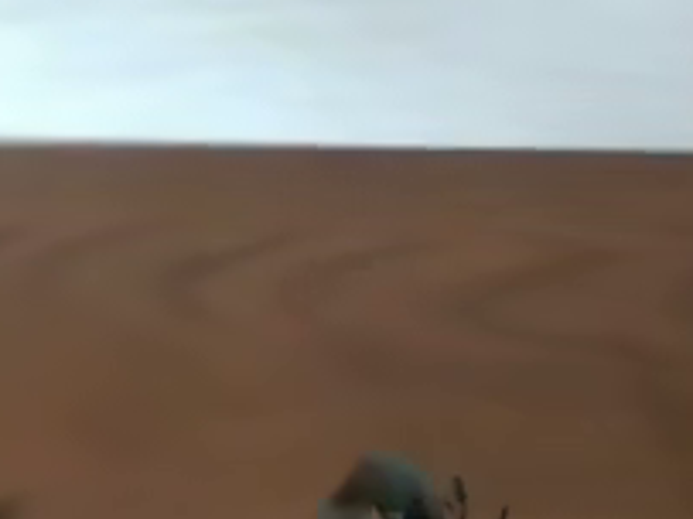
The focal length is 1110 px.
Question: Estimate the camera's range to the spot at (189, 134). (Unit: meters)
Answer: 0.773 meters

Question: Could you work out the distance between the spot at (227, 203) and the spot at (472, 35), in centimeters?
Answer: 22.7 centimeters

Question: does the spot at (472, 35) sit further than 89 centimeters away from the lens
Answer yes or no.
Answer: no

